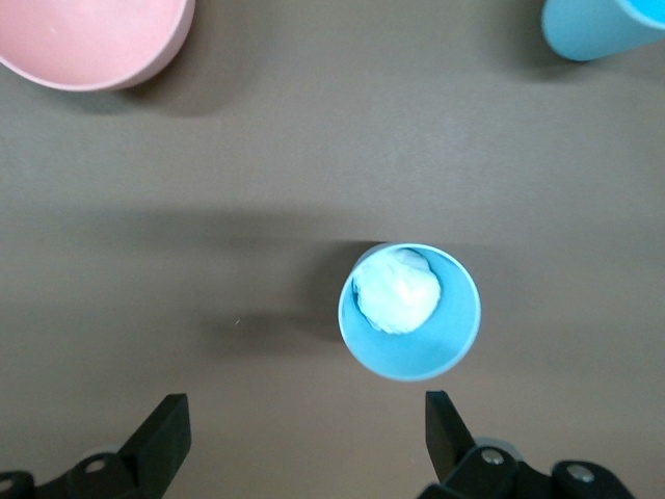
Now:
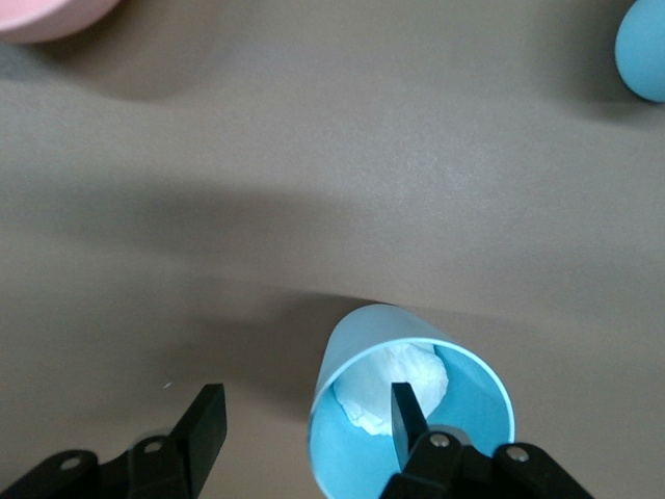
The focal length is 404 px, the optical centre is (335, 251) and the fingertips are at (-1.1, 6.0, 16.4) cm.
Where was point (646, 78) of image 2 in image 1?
[571, 44]
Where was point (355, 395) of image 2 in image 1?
[374, 305]
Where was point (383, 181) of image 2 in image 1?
[378, 151]
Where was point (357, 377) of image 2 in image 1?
[374, 293]
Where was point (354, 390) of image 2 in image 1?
[373, 302]
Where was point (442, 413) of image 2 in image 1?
[438, 318]
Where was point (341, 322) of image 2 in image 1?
[359, 259]
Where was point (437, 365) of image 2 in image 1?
[432, 277]
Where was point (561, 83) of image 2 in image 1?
[505, 58]
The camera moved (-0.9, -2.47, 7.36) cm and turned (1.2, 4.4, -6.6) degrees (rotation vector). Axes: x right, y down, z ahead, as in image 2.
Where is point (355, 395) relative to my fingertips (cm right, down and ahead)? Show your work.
Same point in image 1: (374, 305)
Lens distortion: small
Without the rotation = (374, 305) rotated by (-1.2, -4.4, 6.6) degrees = (336, 316)
Disparity in y = 316 - 395 = -79 px
Pixels from centre = 316 - 251 = 65 px
Depth = (focal length * move down - pixels from centre * move ahead) / disparity = (404 * (-2.47) - 65 * 7.36) / (-79) = (-997.88 - 478.4) / (-79) = -1476.28 / (-79) = 18.7 cm
Right of the camera = (x - centre x) * depth / focal length = (355 - 335) * 18.7 / 404 = 0.9 cm
Down from the camera = (y - centre y) * depth / focal length = (395 - 251) * 18.7 / 404 = 6.7 cm
From the fingertips = (right, down, depth) - fingertips = (0.9, 6.7, 18.7) - (-1.1, 6.0, 16.4) = (2.0, 0.7, 2.3) cm
Between the fingers? no
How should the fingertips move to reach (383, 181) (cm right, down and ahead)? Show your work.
Same point in image 1: (378, 151)
Lens distortion: small
Without the rotation = (378, 151) rotated by (-1.2, -4.4, 6.6) degrees = (357, 164)
Disparity in x = 357 - 383 = -26 px
Pixels from centre = 357 - 335 = 22 px
Depth = (focal length * move right - pixels from centre * move ahead) / disparity = (404 * (-0.9) - 22 * 7.36) / (-26) = (-363.6 - 161.92) / (-26) = -525.52 / (-26) = 20.2 cm
Right of the camera = (x - centre x) * depth / focal length = (383 - 335) * 20.2 / 404 = 2.4 cm
Down from the camera = (y - centre y) * depth / focal length = (181 - 251) * 20.2 / 404 = -3.5 cm
From the fingertips = (right, down, depth) - fingertips = (2.4, -3.5, 20.2) - (-1.1, 6.0, 16.4) = (3.5, -9.5, 3.8) cm
Between the fingers? no
